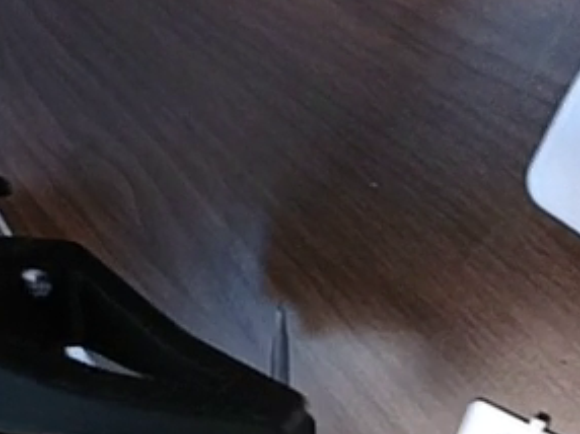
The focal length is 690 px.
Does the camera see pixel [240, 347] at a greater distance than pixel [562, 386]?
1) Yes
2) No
1
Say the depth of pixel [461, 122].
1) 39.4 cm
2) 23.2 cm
2
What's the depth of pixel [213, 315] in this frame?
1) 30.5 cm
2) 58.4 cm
1
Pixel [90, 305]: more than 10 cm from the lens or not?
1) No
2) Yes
2
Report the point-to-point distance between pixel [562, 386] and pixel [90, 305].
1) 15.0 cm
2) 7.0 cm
1
